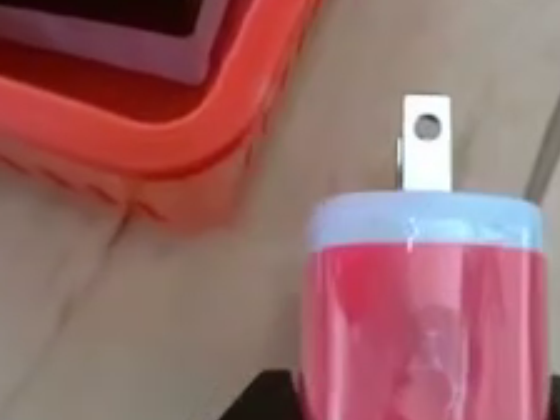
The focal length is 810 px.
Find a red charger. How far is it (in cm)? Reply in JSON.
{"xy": [426, 366], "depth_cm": 9.0}
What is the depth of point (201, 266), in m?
0.119
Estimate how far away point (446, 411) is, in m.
0.089
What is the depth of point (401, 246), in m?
0.091
